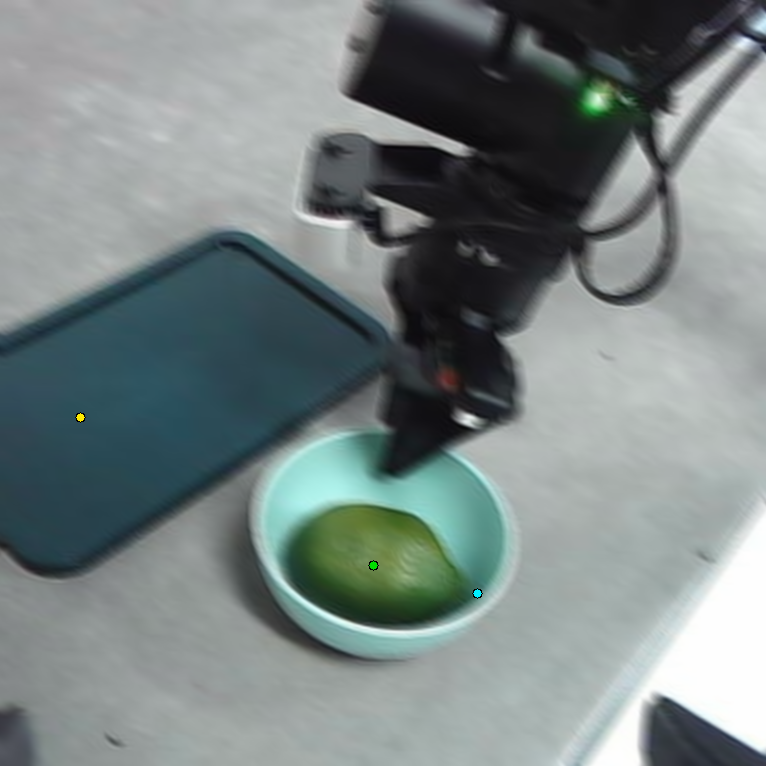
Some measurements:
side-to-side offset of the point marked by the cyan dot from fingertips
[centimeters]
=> 6.2 right
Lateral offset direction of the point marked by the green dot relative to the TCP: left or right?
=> right
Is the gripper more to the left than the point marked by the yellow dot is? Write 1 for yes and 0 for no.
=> 0
